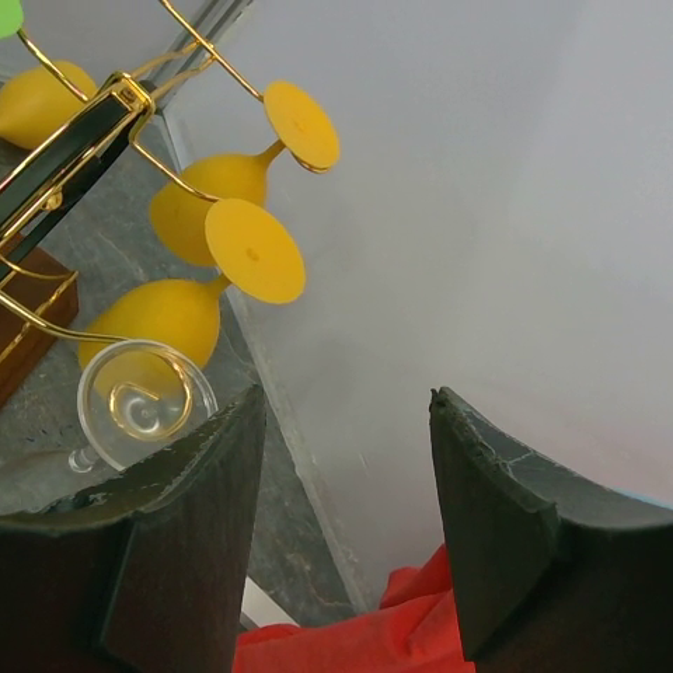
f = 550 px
Compared with the jaws, the red cloth at <411, 637> is off to the right.
